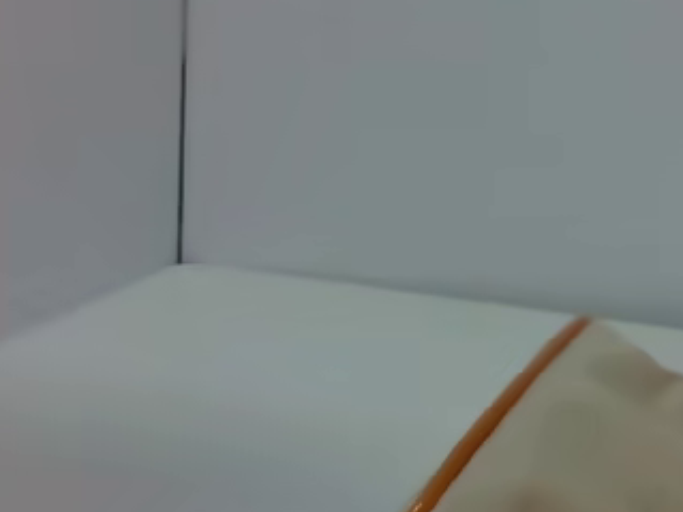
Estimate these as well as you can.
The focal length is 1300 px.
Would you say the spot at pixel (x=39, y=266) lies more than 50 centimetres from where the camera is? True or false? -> True
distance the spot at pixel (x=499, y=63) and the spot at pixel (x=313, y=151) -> 13.7 centimetres
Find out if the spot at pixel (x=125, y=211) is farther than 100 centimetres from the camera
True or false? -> False
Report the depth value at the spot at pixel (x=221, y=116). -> 88.4 centimetres
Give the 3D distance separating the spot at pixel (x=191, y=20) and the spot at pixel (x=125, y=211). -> 14.2 centimetres
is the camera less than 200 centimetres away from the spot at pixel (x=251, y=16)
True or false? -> True
